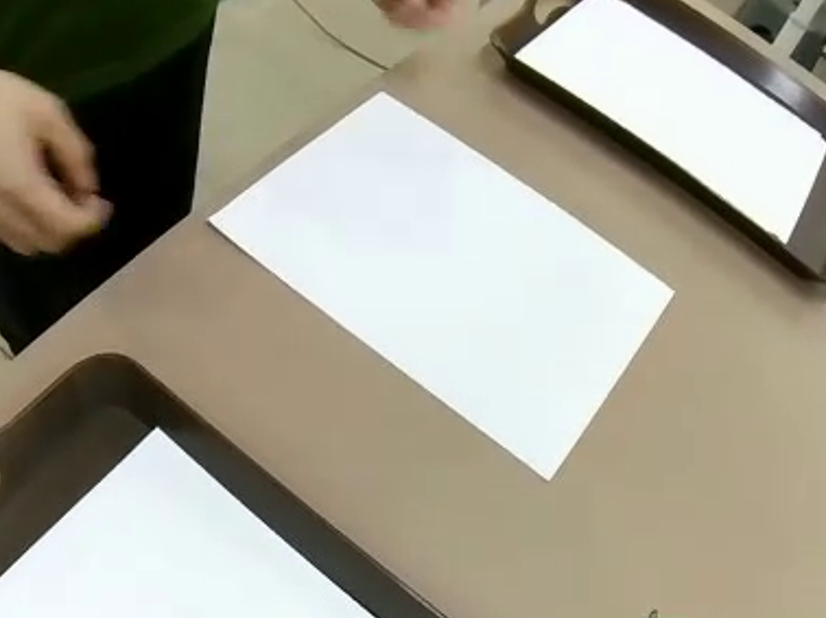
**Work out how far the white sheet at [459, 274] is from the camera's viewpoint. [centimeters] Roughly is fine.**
about 56 cm

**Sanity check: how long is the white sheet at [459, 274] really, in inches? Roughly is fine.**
about 11 in

